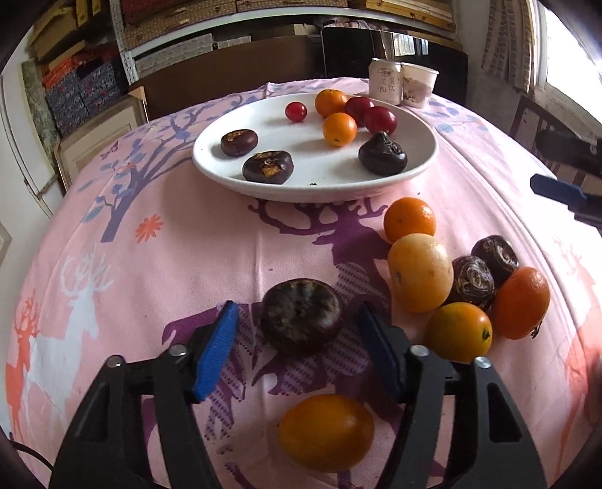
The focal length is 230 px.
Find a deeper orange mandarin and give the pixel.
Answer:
[521, 303]

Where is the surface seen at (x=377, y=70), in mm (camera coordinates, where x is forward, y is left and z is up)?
(297, -139, 306)

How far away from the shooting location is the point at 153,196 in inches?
8.33

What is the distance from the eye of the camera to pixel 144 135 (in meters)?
0.360

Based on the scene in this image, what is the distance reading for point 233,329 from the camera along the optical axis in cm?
10.9

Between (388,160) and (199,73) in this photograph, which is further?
(199,73)

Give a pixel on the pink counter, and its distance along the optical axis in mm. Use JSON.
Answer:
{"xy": [188, 263], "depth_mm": 153}

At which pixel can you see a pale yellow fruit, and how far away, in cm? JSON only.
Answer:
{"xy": [420, 278], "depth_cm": 9.8}

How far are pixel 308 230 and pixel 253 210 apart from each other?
0.050 meters

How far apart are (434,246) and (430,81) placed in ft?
1.269

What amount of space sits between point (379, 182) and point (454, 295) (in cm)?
8.2

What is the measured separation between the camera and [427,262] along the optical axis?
0.322ft

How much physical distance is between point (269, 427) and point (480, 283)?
0.452ft

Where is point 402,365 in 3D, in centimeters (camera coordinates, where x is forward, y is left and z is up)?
(6.7, -3.6, -4.1)

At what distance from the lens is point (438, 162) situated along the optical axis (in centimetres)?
21.4

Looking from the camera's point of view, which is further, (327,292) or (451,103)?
(451,103)

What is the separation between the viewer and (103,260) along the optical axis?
0.526ft

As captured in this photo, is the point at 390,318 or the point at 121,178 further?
the point at 121,178

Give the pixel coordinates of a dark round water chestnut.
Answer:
(302, 316)

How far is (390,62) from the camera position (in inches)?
11.34

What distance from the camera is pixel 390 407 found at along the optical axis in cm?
8.9

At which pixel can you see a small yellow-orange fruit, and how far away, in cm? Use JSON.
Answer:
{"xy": [326, 433], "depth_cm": 6.2}

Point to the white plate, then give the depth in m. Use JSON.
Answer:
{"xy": [421, 166], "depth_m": 0.146}
